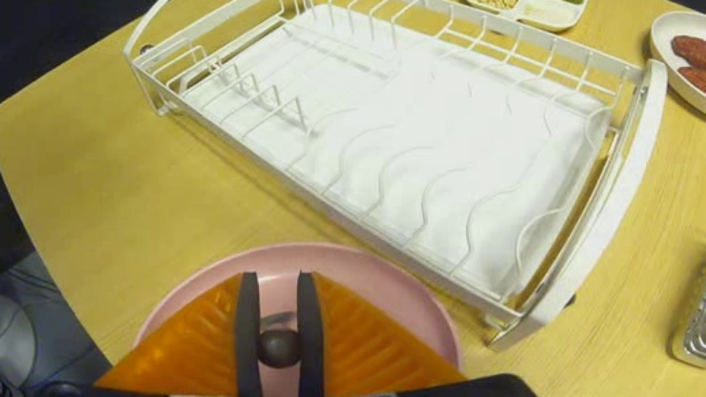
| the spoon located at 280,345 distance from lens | 12 cm |
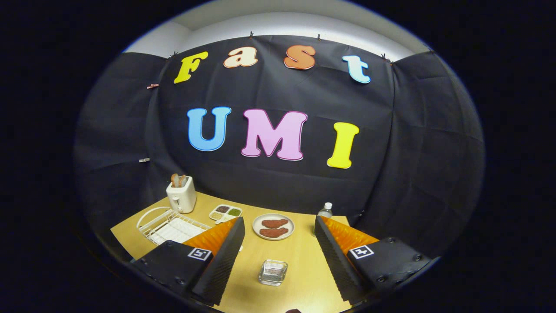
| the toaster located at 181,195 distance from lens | 57 cm |
